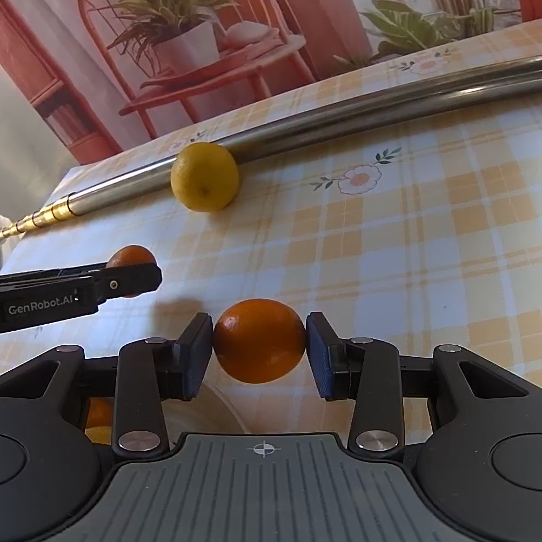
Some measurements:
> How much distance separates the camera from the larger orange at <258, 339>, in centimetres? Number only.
12.8
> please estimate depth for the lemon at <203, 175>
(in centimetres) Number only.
29.9
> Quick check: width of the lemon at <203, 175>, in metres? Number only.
0.053
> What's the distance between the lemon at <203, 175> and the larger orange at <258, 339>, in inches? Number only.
7.5
